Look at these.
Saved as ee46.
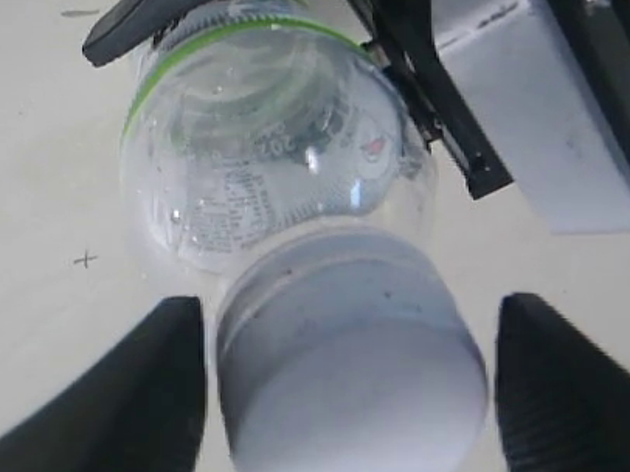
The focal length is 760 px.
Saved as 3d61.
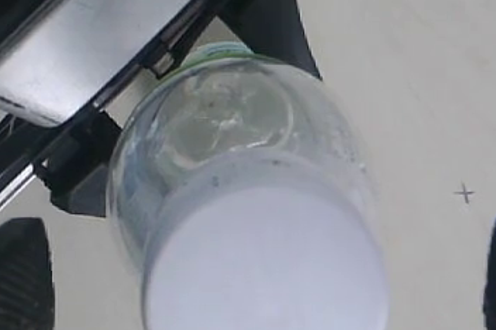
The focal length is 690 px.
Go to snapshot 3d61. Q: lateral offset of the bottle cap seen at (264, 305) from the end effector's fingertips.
Left 0.2 cm

